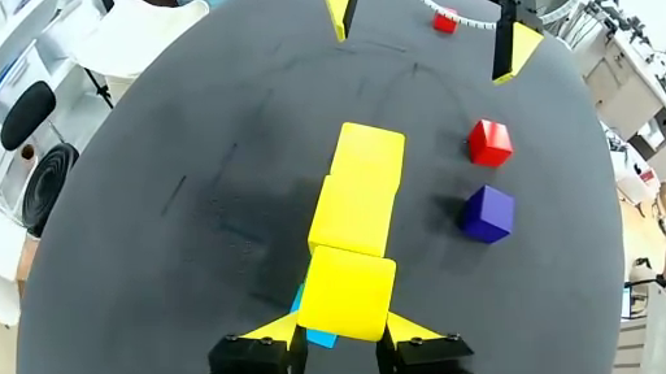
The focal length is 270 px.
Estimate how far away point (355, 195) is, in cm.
11.6
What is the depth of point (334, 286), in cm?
9.6
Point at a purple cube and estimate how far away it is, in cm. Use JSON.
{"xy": [486, 221], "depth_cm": 18.0}
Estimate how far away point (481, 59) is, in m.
0.31
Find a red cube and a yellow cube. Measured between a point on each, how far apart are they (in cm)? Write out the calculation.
Red cube: at (442, 24), depth ≈ 31.3 cm
Yellow cube: at (347, 292), depth ≈ 9.5 cm
Difference across the image ≈ 33.8 cm
Depth difference = 31.3 - 9.5 = 21.8 cm
Total distance = √(difference across the image² + depth difference²) = √(33.8² + 21.8²) = 40.2 cm
